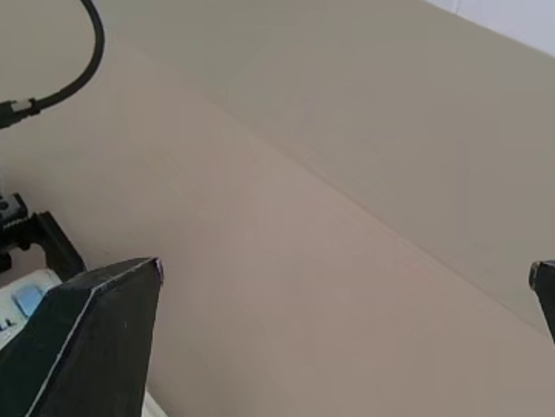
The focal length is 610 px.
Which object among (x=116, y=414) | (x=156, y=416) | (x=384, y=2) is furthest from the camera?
(x=384, y=2)

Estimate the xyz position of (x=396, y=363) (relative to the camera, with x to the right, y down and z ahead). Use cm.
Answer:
(6.7, 8.7, 34.0)

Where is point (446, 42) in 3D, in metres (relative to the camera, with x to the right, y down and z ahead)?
(0.200, -0.197, 0.719)

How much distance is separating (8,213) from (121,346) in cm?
26.5

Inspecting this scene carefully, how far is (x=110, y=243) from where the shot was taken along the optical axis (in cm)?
38.9

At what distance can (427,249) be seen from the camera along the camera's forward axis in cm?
42.0

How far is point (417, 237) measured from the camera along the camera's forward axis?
429mm

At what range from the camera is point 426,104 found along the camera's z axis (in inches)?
23.03

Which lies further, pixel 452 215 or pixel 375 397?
pixel 452 215

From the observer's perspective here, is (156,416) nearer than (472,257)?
Yes

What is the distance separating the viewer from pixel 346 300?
1.226ft

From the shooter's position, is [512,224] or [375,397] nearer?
[375,397]

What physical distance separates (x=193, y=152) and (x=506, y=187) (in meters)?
0.252

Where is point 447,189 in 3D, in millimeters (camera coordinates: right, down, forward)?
(134, -16, 478)

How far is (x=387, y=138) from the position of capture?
0.526m

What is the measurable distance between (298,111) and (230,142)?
83 millimetres

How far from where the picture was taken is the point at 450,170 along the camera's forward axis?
1.642 ft

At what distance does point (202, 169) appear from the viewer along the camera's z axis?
18.04 inches

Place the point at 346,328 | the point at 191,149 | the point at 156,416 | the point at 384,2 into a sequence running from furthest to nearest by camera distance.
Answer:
the point at 384,2, the point at 191,149, the point at 346,328, the point at 156,416

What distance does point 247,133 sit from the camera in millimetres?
504

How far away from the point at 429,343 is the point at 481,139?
25.7 centimetres

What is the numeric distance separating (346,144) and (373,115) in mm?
62

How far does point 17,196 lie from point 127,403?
0.901 ft
